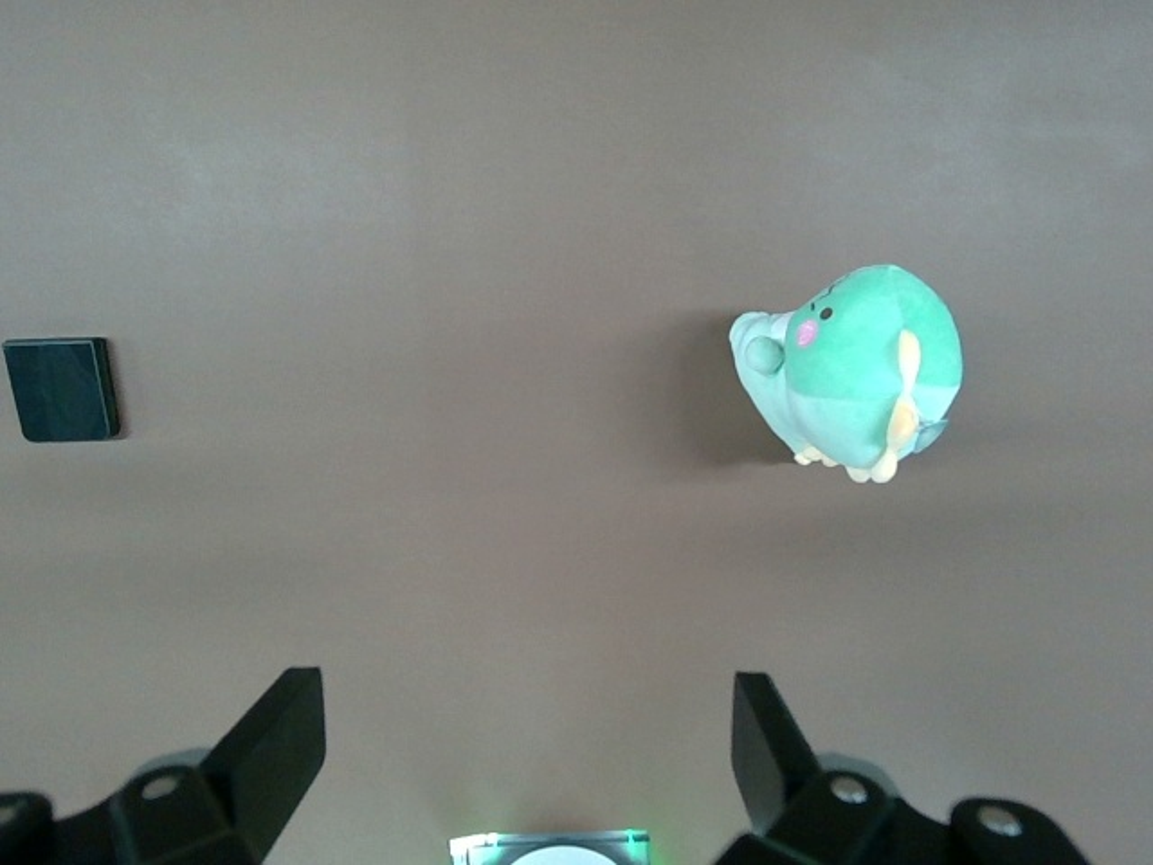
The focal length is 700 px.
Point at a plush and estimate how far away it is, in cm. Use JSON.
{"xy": [851, 377], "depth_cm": 40.9}
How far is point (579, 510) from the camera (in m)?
0.61
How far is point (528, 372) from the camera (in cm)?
58.0
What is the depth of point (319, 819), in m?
0.68
